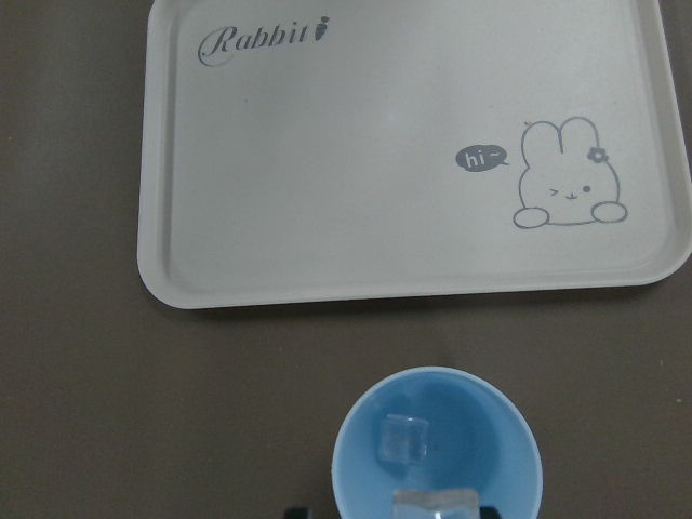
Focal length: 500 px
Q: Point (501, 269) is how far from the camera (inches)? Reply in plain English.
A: Point (501, 269) appears at a camera distance of 10.8 in.
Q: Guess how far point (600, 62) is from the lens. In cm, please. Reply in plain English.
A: Measured from the camera, point (600, 62) is 29.0 cm away.
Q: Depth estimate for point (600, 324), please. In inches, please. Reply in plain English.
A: Looking through the camera, point (600, 324) is about 10.4 in away.
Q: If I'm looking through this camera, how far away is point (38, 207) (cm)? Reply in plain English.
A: In this image, the depth of point (38, 207) is roughly 32.4 cm.
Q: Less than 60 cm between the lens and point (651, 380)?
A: yes
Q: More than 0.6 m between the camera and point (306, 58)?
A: no
